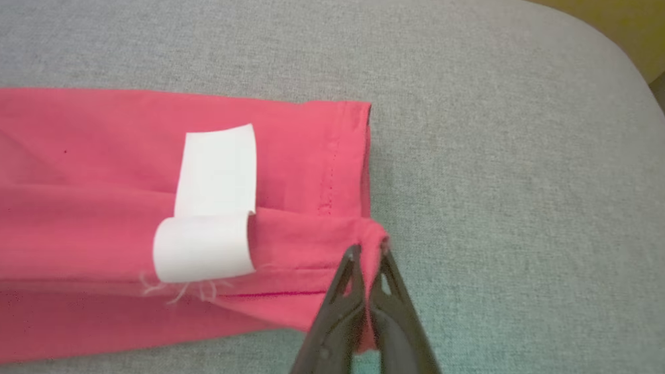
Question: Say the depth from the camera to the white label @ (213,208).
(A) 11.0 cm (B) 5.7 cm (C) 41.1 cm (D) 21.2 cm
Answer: A

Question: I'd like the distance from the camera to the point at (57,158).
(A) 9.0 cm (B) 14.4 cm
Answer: B

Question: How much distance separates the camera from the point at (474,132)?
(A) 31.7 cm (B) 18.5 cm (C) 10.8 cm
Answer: B

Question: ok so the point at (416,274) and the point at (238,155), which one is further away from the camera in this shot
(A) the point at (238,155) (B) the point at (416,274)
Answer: B

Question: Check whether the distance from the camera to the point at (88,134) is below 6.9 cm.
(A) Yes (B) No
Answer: B

